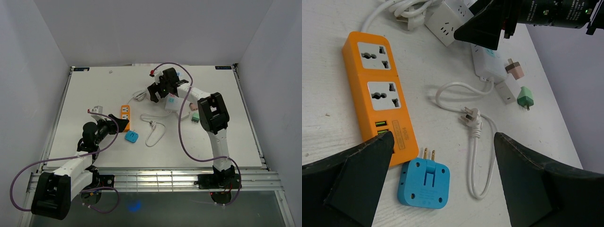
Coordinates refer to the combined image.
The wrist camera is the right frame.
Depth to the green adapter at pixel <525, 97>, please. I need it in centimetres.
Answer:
47.8 cm
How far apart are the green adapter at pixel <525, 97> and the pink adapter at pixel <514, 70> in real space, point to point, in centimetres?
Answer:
7.8 cm
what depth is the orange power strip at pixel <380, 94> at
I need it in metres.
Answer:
0.208 m
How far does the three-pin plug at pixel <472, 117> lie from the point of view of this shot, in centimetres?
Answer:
31.3 cm
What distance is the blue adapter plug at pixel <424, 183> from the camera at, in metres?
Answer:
0.226 m
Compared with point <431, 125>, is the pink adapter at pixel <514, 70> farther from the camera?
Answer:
Yes
